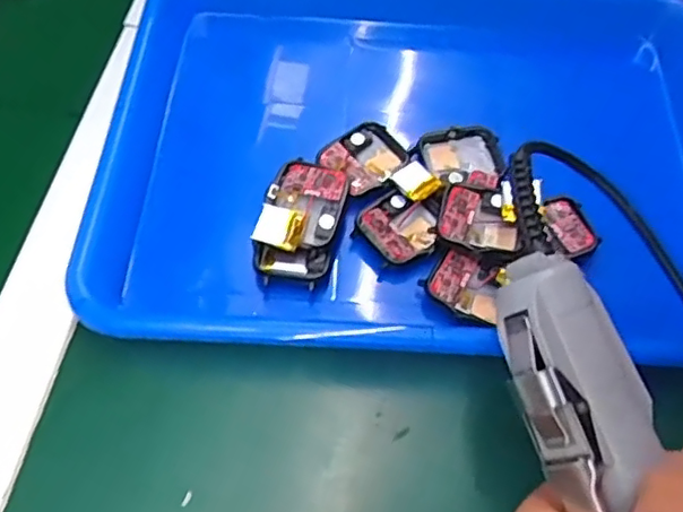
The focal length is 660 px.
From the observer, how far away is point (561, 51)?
1.423ft

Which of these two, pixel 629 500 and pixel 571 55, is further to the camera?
pixel 571 55

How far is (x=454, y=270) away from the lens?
32.2 cm

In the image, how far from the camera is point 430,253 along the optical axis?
0.326 meters

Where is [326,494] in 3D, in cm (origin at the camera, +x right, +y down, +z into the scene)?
(-0.6, 10.2, 28.2)

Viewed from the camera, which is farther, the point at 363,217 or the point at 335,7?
the point at 335,7

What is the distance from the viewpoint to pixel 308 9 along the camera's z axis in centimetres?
42.3

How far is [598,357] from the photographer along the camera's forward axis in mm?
226

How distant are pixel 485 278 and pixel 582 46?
19.9 cm

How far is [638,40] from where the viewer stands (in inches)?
16.62

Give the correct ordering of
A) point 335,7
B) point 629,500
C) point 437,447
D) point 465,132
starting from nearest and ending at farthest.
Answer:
point 629,500 < point 437,447 < point 465,132 < point 335,7

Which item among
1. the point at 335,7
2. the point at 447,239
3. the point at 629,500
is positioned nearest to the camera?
the point at 629,500

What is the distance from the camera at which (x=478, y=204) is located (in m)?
0.334

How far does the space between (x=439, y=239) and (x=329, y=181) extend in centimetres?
6.1

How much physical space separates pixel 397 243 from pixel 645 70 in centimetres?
23.8

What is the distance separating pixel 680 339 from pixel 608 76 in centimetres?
22.2

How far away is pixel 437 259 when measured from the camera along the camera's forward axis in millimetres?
321

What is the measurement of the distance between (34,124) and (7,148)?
2.2cm

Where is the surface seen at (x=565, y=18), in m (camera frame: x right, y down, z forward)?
(0.139, -0.147, 0.412)

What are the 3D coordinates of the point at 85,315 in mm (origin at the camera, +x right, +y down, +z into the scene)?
(-112, 26, 290)

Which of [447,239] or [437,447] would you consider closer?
[437,447]

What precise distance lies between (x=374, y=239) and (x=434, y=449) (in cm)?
10.2

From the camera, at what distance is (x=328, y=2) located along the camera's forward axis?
41.7 cm
